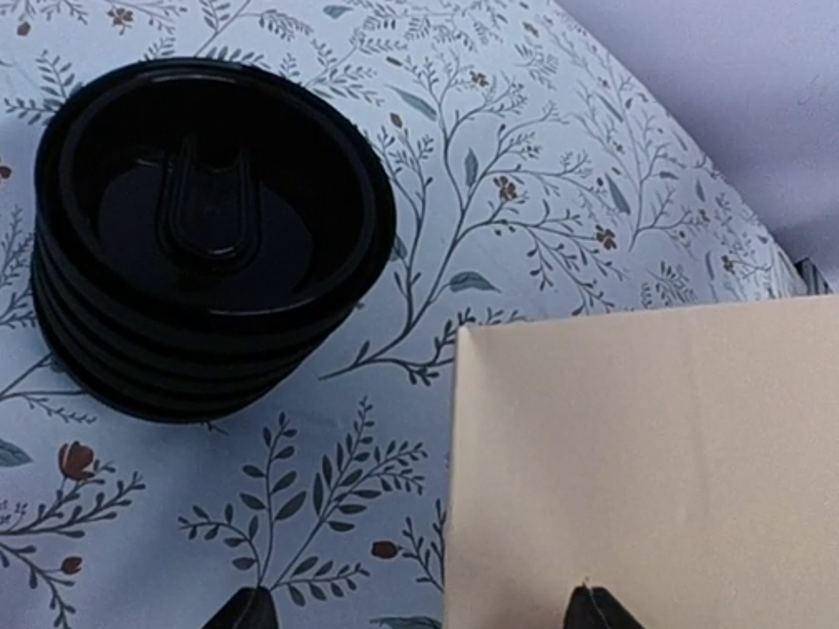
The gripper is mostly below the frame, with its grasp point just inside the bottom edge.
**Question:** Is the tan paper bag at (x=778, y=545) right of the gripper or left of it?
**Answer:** right

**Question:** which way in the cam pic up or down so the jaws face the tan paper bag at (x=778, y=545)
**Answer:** up

